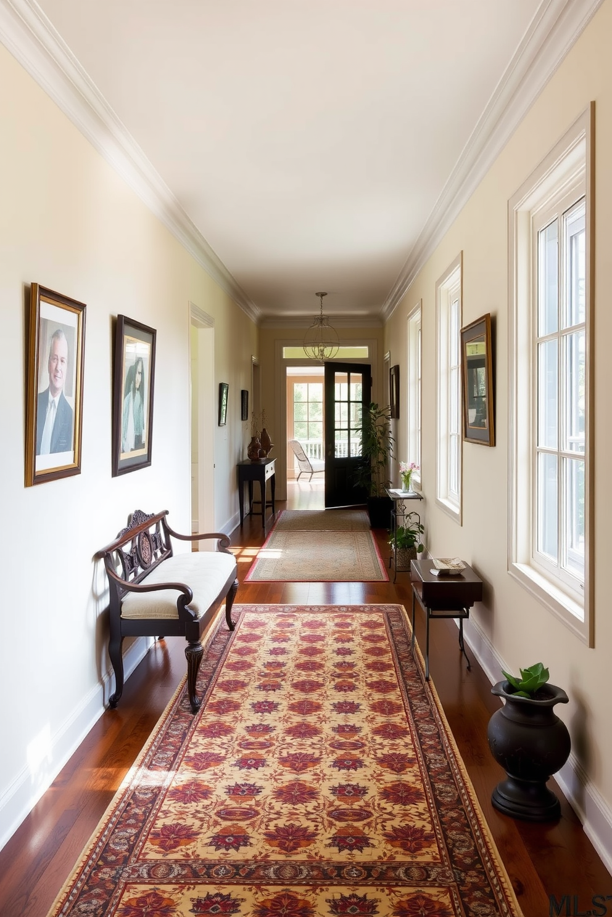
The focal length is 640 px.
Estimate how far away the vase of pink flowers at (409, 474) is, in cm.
644.5
